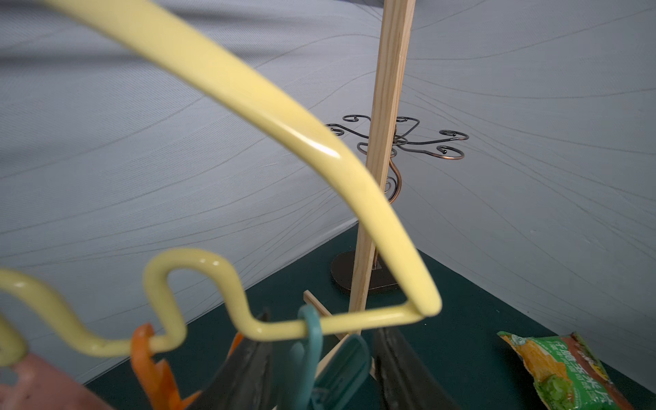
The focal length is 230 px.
The side-to-side move that centers the gripper on the teal clothespin at pixel (306, 349) is 6 millimeters left.
To point right at the orange clothespin at pixel (153, 373), I need to shift 60 millimeters left and 0 millimeters down.
Seen from the camera, the orange clothespin at pixel (153, 373) lies at a depth of 81 millimeters.
